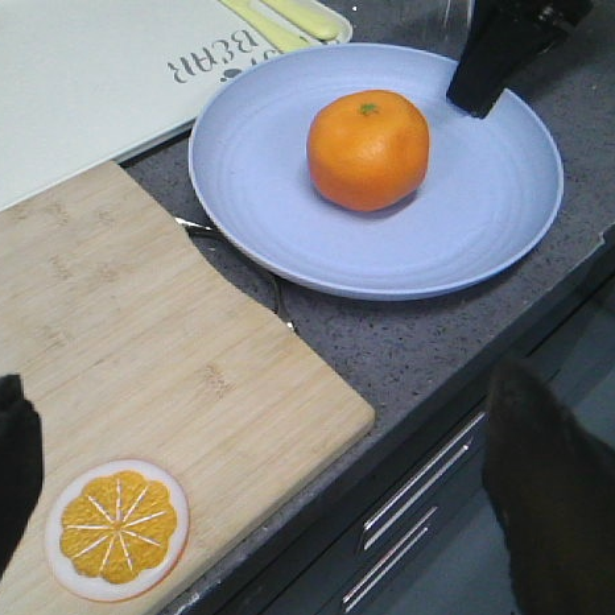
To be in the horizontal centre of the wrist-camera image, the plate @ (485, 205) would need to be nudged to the left.
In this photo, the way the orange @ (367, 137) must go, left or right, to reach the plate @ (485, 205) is right.
